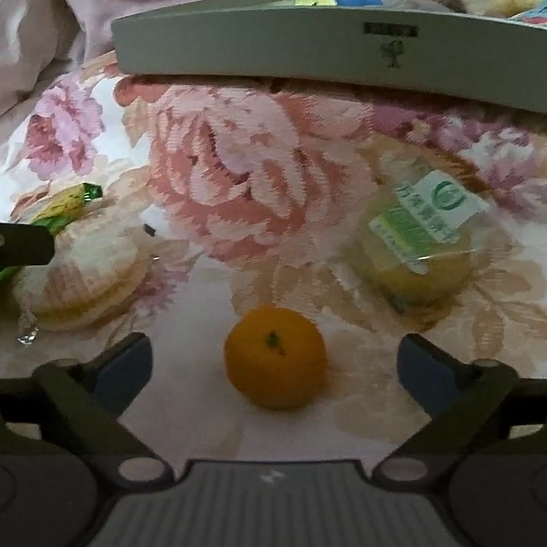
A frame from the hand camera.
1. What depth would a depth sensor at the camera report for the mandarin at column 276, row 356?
5.6 in from the camera.
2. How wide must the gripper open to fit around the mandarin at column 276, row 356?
Best guess: 1.4 in.
